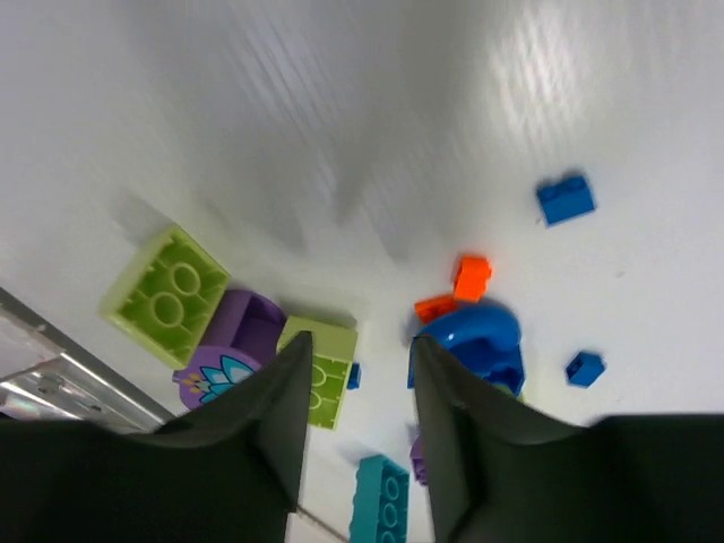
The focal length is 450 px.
please estimate depth for the spot at [136, 356]
Give it in centimetres. Answer: About 23.6 cm
How far are the spot at [535, 215] and the spot at [96, 220] from each other, in centimetres? Answer: About 16.5 cm
What's the z-distance of the spot at [85, 373] from the camera, in centimetres? Answer: About 24.6 cm
What's the camera depth reading for the spot at [96, 220], in centimetres? Answer: About 17.3 cm
quick check: the spot at [637, 507] or the spot at [447, 40] closer to cam? Answer: The spot at [637, 507]
Let me know the depth of the spot at [595, 381]. Give it in centimetres. Answer: About 21.0 cm
I'm wondering how far the spot at [637, 507] is from the spot at [85, 373]. Give it in centimetres. Answer: About 28.2 cm
